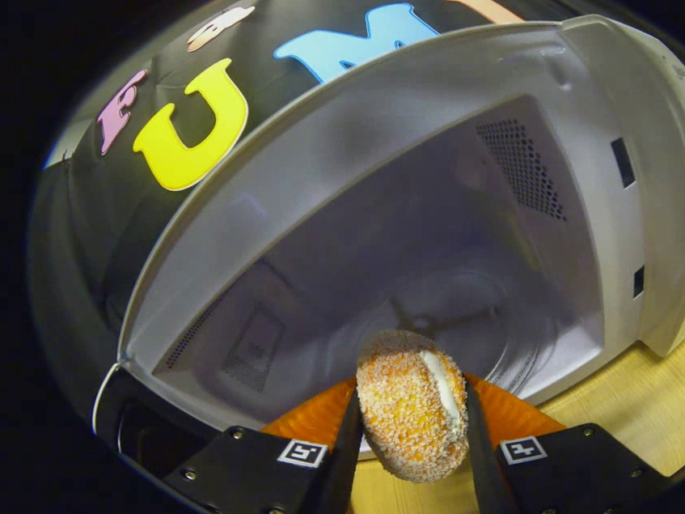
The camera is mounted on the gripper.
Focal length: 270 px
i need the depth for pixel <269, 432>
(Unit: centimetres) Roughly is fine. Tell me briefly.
The distance between the lens and pixel <269, 432> is 8 cm.
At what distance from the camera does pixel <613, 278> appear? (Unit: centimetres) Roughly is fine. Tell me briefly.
The camera's distance to pixel <613, 278> comes out to 7 cm.
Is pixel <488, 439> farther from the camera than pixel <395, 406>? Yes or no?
No.
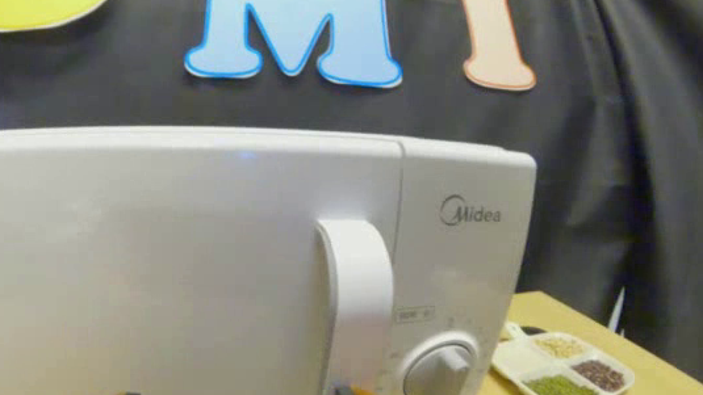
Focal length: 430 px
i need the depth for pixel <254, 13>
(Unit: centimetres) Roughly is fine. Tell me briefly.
The distance between the lens and pixel <254, 13> is 59 cm.
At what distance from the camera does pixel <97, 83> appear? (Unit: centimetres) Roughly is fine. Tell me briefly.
The camera's distance to pixel <97, 83> comes out to 50 cm.
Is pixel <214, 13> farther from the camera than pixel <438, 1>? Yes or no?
No.
